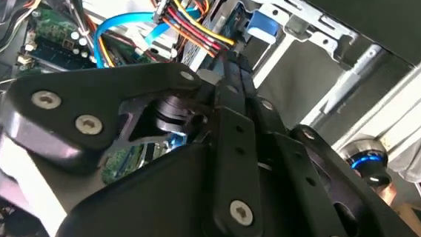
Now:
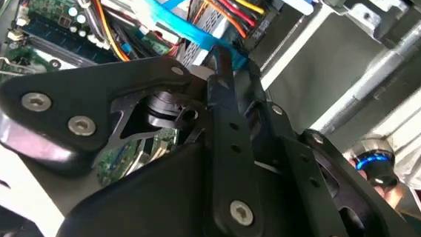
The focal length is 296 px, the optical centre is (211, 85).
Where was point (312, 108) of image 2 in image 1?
[293, 118]
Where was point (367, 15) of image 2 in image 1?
[325, 40]
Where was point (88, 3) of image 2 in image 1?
[87, 31]
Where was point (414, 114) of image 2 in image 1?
[404, 115]
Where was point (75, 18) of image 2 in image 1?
[77, 41]
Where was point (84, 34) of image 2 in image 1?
[86, 55]
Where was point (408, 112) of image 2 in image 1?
[397, 114]
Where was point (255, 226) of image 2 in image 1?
on the gripper
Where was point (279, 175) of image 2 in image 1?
on the gripper
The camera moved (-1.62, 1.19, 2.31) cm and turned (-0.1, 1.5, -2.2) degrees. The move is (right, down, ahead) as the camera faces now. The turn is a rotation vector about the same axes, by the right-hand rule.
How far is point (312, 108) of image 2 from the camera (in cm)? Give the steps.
Match in image 1: (293, 118)
Lens distortion: small
Corrected for the turn = (293, 118) rotated by (0.1, -1.5, 2.2) degrees = (283, 120)
Disparity in x = 283 - 312 = -29 px
Pixels from centre = 283 - 211 = 72 px
Depth = (focal length * move right - pixels from centre * move ahead) / disparity = (296 * (-1.62) - 72 * 2.31) / (-29) = (-479.52 - 166.32) / (-29) = -645.84 / (-29) = 22.3 cm
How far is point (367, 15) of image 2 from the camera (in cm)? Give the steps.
Match in image 1: (325, 40)
Lens distortion: small
Corrected for the turn = (325, 40) rotated by (0.1, -1.5, 2.2) degrees = (318, 44)
Disparity in x = 318 - 367 = -49 px
Pixels from centre = 318 - 211 = 107 px
Depth = (focal length * move right - pixels from centre * move ahead) / disparity = (296 * (-1.62) - 107 * 2.31) / (-49) = (-479.52 - 247.17) / (-49) = -726.69 / (-49) = 14.8 cm
